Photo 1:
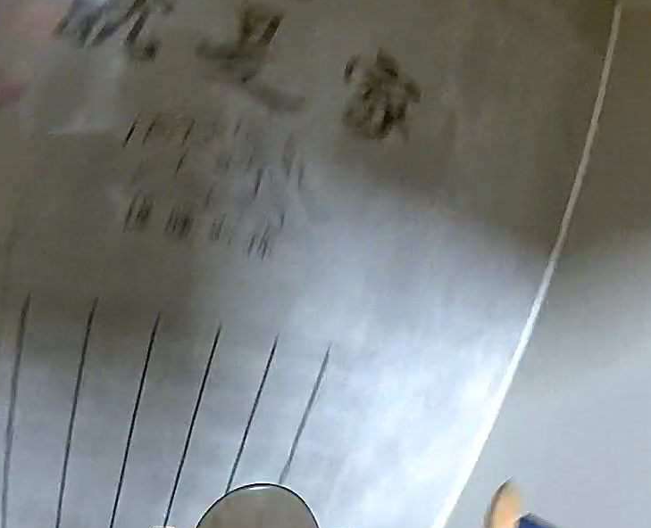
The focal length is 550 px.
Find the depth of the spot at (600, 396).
379mm
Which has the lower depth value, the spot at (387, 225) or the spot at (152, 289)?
the spot at (152, 289)
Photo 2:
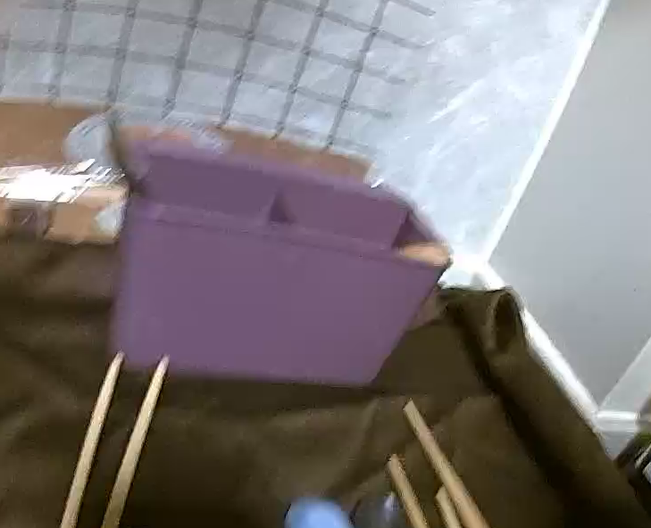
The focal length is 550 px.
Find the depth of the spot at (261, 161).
346mm
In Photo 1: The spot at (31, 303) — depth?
290mm
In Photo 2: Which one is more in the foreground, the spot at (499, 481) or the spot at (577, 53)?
the spot at (499, 481)
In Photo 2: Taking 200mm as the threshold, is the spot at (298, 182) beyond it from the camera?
yep
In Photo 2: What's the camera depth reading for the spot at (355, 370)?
351mm
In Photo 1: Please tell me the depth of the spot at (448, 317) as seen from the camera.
421mm
